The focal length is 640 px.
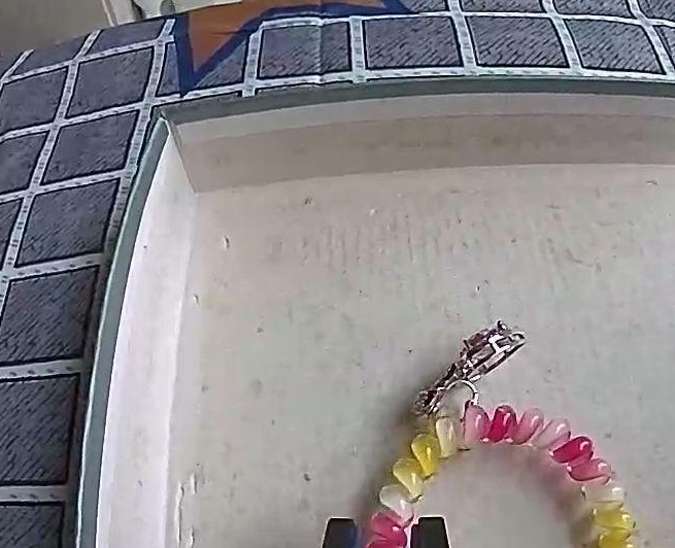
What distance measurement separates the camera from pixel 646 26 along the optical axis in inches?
9.75

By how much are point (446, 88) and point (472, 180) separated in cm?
3.2

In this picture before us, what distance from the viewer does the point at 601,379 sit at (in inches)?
6.06

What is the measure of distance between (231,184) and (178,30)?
111 millimetres

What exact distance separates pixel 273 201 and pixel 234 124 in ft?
0.10

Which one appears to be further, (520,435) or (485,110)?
(485,110)

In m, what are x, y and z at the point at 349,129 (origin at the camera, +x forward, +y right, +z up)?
(0.192, 0.003, 0.045)

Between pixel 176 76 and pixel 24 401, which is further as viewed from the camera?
pixel 176 76

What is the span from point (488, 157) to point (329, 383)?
9.1cm

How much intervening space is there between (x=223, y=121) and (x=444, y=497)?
0.409 ft

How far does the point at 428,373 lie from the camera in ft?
0.53

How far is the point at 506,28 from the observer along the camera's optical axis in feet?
0.82

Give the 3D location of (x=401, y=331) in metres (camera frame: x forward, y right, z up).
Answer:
(0.170, 0.017, -0.015)

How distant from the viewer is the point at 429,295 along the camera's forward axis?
17.5cm

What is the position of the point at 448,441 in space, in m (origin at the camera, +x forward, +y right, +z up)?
(0.144, 0.026, -0.039)

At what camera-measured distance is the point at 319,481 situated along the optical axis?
14.8 centimetres

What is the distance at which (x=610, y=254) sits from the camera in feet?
0.58

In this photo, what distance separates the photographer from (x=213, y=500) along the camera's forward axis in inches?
5.84

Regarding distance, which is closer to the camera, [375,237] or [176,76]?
[375,237]

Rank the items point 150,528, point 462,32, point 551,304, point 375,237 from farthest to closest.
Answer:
1. point 462,32
2. point 375,237
3. point 551,304
4. point 150,528

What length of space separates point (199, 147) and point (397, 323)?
0.273 ft

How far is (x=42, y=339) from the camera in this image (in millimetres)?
186

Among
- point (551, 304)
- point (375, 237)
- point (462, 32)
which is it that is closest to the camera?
point (551, 304)
